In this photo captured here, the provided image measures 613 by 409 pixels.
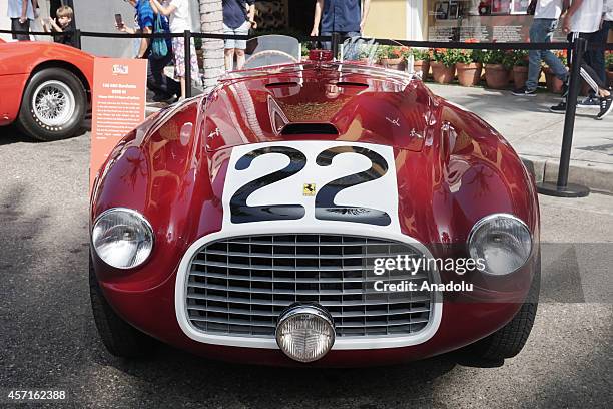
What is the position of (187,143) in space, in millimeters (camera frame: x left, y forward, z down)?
(499, 2908, -255)

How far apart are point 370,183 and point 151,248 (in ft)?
2.68

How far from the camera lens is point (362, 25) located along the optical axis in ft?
24.2

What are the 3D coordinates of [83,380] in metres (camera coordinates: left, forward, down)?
(0.89, 2.76, 0.70)

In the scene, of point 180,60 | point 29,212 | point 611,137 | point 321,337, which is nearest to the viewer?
point 321,337

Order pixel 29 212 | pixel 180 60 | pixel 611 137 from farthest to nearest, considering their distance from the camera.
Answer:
pixel 180 60 → pixel 611 137 → pixel 29 212

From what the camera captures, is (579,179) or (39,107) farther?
(39,107)

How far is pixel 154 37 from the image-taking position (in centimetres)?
789

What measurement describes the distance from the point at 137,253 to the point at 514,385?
1.54 metres

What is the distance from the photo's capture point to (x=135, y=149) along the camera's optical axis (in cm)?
297

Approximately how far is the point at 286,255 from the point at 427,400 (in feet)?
2.70

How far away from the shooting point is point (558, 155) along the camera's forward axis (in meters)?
6.18

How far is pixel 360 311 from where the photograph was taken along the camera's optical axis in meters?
2.42

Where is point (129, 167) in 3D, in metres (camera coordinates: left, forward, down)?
(0.72, 2.80, -0.15)

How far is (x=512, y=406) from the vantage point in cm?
257

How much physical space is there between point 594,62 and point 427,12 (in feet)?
14.6

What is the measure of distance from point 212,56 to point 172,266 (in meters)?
5.73

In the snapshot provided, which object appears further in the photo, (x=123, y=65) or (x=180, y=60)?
(x=180, y=60)

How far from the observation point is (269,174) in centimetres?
256

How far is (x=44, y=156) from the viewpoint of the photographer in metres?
6.75

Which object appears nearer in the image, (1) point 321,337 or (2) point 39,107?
(1) point 321,337

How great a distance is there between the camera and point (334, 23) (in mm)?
7219

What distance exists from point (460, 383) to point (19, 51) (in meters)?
5.80
